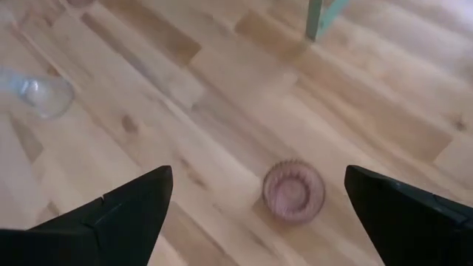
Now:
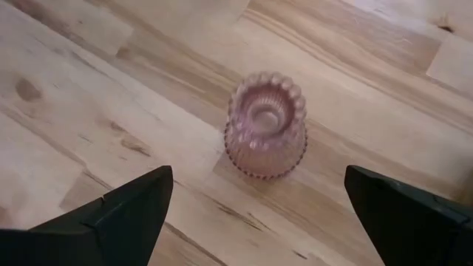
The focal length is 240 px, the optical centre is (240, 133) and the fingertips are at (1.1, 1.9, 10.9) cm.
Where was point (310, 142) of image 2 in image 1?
[326, 200]
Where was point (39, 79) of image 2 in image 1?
[136, 117]
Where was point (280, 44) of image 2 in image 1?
[316, 119]
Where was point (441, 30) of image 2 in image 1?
[454, 127]
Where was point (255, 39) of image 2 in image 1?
[297, 112]
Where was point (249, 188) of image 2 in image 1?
[275, 227]
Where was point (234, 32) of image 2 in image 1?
[282, 104]
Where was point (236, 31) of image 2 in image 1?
[284, 103]
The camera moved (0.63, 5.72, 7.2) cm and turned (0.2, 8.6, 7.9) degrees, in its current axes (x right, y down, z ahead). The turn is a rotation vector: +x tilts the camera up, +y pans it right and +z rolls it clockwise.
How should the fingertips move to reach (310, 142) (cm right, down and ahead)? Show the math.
Same point in image 1: (326, 200)
Lens distortion: small
With the camera's turn undone = (326, 200) rotated by (-0.2, -8.6, -7.9) degrees = (295, 188)
Parallax in y = 188 − 142 = 46 px
Pixels from centre = 188 − 133 = 55 px
Depth = (focal length × move down − pixels from centre × move ahead) ÷ parallax = (240 × 5.72 − 55 × 7.2) ÷ 46 = (1372.8 − 396) ÷ 46 = 976.8 ÷ 46 = 21.2 cm
Right of the camera = (x − centre x) × depth ÷ focal length = (310 − 240) × 21.2 ÷ 240 = 6.2 cm
Down from the camera = (y − centre y) × depth ÷ focal length = (142 − 133) × 21.2 ÷ 240 = 0.8 cm
Offset = (right, down, depth) − fingertips = (6.2, 0.8, 21.2) − (1.1, 1.9, 10.9) = (5.1, -1.1, 10.3) cm
Is that point where the fingertips would close? no
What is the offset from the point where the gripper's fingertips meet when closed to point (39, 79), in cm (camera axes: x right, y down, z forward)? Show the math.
Same point in image 1: (136, 117)
Lens distortion: small
With the camera's turn undone = (136, 117) rotated by (-0.2, -8.6, -7.9) degrees = (89, 135)
Parallax in y = 135 − 79 = 56 px
Pixels from centre = 135 − 133 = 2 px
Depth = (focal length × move down − pixels from centre × move ahead) ÷ parallax = (240 × 5.72 − 2 × 7.2) ÷ 56 = (1372.8 − 14.4) ÷ 56 = 1358.4 ÷ 56 = 24.3 cm
Right of the camera ≈ -20.6 cm
Down from the camera ≈ -5.5 cm
Offset = (right, down, depth) − fingertips = (-20.6, -5.5, 24.3) − (1.1, 1.9, 10.9) = (-21.7, -7.4, 13.4) cm
Is that point where the fingertips would close? no
